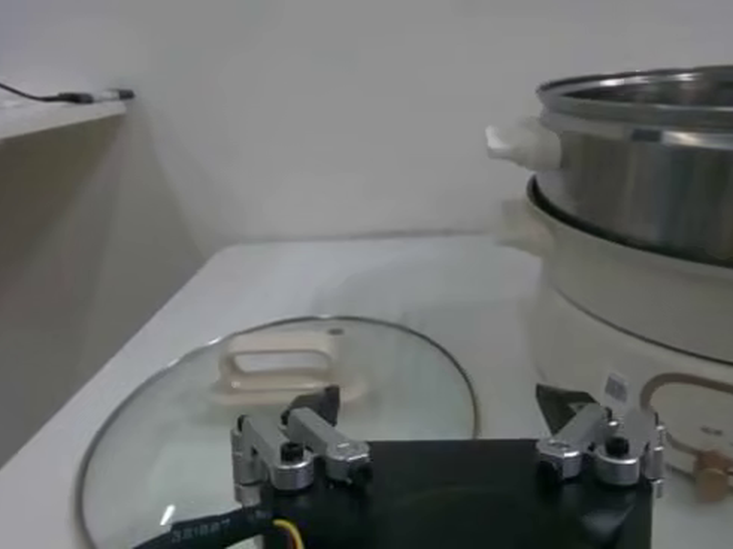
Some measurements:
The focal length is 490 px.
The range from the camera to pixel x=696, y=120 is 0.207 m.
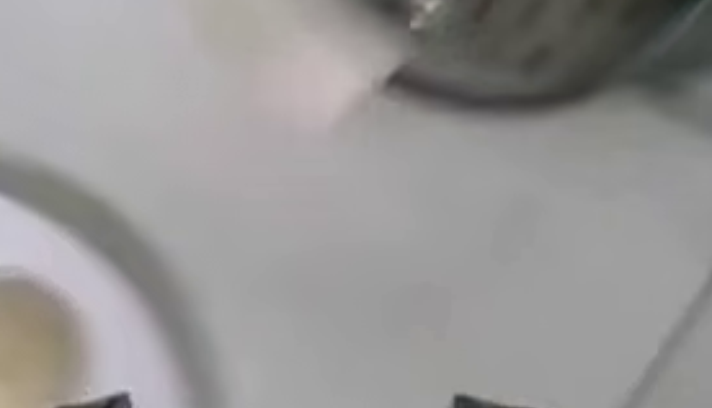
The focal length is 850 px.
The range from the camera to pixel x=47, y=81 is 0.434 m.
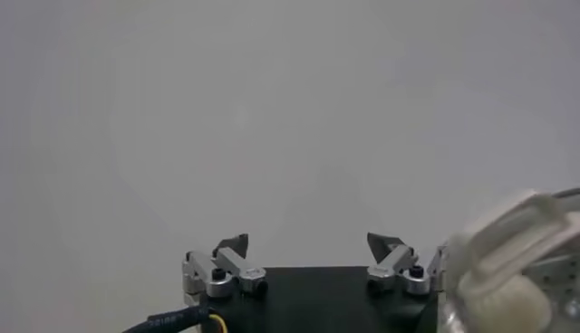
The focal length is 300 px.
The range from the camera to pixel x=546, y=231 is 0.319 m.
